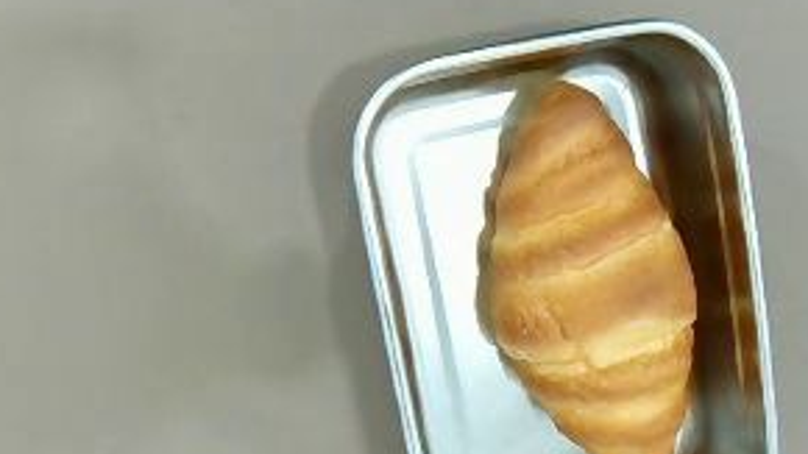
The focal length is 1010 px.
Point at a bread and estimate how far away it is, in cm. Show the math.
Pixel: (592, 285)
Endpoints: (576, 441), (607, 114)
Apparent span = √((607 - 576)² + (441 - 114)²) = 328 px
Real span ≈ 11.3 cm
Distance = focal length × real span / apparent span = 1010 × 11.3 / 328 = 34.8 cm
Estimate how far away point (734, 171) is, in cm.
31.5
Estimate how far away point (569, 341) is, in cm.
32.2
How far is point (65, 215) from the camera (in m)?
0.350
